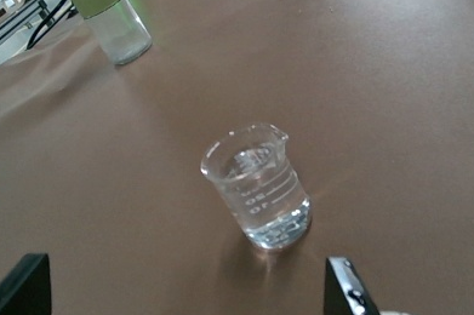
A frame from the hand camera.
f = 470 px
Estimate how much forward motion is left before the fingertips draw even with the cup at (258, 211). 105 mm
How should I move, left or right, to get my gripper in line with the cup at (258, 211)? Right
